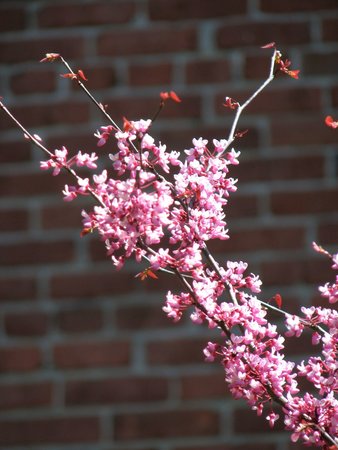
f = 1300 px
Quick check: how far is the weathered brick located at (166, 424) from the red brick located at (276, 101) in m? Just the number.
0.65

depth of the weathered brick located at (166, 424)
Answer in m. Just the number.
2.47

What's the physical length of the red brick located at (276, 101) in m? Just the number.
0.20

What would a ruler say the weathered brick located at (166, 424) is, lengthwise in m? Just the number.
0.20

Report the depth value at the red brick located at (276, 101). Answer in m. Just the number.
2.51

